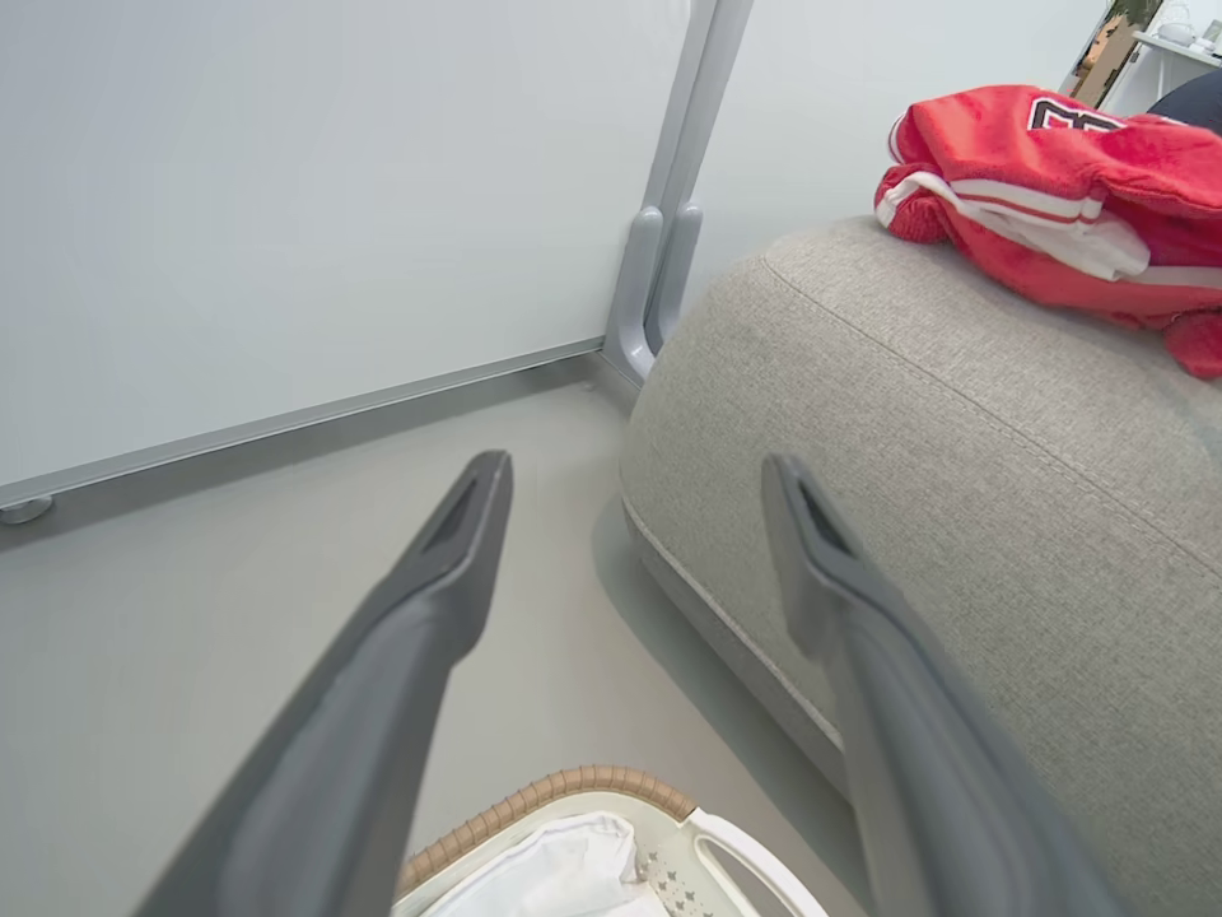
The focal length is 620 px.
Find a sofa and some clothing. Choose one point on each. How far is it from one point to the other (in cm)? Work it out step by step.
Sofa: pixel (1015, 536), depth ≈ 29.6 cm
Clothing: pixel (1091, 203), depth ≈ 30.3 cm
Difference across the image ≈ 17.4 cm
Depth difference = 30.3 - 29.6 = 0.7 cm
Straight-line distance = √(difference across the image² + depth difference²) = √(17.4² + 0.7²) = 17.4 cm
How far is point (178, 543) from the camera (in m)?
0.511
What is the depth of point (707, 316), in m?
0.416
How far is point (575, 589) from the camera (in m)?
0.584
